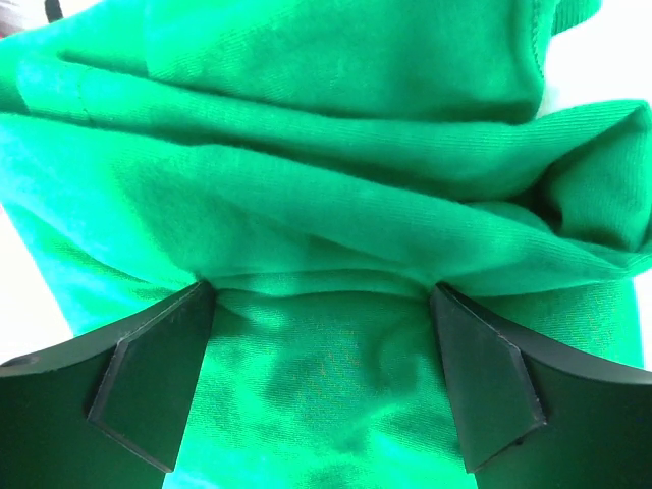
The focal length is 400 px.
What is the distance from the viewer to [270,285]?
14.1cm

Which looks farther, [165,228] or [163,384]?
[165,228]

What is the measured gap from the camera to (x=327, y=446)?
148mm

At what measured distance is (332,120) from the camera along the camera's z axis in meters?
0.123

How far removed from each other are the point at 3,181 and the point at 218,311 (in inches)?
3.30

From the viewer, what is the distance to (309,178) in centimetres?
11.9

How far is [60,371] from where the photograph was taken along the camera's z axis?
0.066 meters

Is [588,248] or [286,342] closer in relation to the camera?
[588,248]

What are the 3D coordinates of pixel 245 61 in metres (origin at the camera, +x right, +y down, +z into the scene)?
(-0.025, -0.056, 0.122)

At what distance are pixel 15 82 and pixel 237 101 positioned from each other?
0.077m

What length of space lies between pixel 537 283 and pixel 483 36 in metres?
0.072

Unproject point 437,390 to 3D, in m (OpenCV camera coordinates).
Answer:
(0.038, 0.051, 0.138)

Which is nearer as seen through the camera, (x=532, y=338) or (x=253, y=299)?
(x=532, y=338)

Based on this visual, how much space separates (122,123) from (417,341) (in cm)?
12.5

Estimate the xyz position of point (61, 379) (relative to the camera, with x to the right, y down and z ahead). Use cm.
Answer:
(-4.4, 2.3, 6.6)

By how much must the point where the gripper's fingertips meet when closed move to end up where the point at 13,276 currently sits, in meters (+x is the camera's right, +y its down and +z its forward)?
(-0.197, 0.003, 0.102)

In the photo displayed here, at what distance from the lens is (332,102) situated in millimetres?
123

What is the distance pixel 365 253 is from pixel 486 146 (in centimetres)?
4.8

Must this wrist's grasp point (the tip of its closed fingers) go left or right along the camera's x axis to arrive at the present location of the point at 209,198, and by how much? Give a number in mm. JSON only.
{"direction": "left", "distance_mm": 34}

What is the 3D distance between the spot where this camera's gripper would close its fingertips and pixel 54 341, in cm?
21.8

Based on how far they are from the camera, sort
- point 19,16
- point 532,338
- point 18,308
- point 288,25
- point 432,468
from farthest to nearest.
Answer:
point 18,308 → point 19,16 → point 432,468 → point 288,25 → point 532,338

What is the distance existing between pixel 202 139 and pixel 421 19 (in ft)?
0.249

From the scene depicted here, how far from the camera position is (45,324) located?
0.854 ft

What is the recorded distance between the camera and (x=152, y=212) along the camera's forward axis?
12.8 centimetres

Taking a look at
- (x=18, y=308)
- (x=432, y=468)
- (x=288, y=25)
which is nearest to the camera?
(x=288, y=25)

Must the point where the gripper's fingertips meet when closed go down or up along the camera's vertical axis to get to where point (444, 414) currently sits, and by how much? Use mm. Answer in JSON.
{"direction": "down", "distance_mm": 41}

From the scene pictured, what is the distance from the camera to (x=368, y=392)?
14.1 centimetres
